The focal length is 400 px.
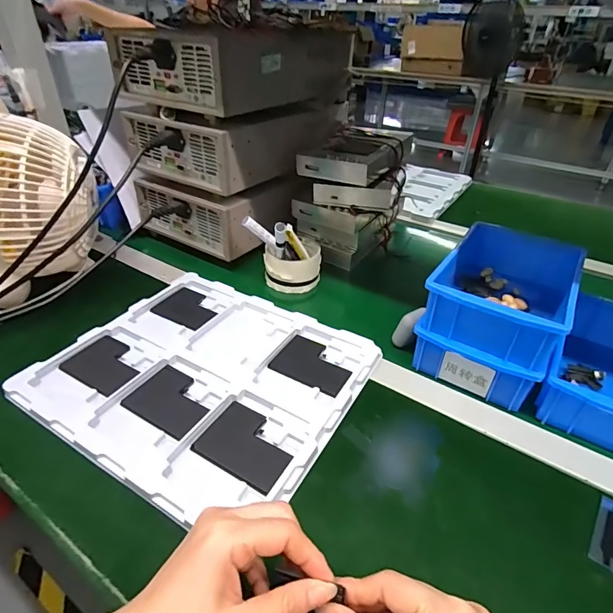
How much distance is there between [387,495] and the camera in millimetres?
352

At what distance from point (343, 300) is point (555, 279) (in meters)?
0.343

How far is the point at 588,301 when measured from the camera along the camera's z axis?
569 mm

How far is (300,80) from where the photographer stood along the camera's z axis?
624mm

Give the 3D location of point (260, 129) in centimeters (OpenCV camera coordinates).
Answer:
(-6.8, -26.2, 59.7)

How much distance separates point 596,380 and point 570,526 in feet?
0.650

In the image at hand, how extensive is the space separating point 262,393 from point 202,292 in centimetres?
21.7

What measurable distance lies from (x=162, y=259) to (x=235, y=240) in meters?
0.200

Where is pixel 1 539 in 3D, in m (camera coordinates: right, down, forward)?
(-0.796, 0.608, 1.051)

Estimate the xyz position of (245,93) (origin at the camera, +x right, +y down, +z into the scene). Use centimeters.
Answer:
(-8.2, -28.5, 54.0)

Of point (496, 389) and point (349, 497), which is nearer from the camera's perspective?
point (349, 497)

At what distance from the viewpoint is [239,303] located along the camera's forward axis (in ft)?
1.817

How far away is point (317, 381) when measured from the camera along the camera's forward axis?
17.62 inches

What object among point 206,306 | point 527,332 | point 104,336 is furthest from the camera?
point 206,306

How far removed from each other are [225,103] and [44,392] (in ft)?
1.309

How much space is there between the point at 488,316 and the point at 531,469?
147 mm

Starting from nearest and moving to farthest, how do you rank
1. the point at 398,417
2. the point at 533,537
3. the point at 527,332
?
1. the point at 533,537
2. the point at 527,332
3. the point at 398,417

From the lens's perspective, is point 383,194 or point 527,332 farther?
point 383,194

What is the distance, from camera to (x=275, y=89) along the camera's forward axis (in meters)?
0.593

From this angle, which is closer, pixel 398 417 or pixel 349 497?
pixel 349 497

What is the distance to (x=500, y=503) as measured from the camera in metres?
0.352

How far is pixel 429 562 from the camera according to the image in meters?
0.310

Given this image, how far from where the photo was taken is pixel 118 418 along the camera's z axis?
40.8cm
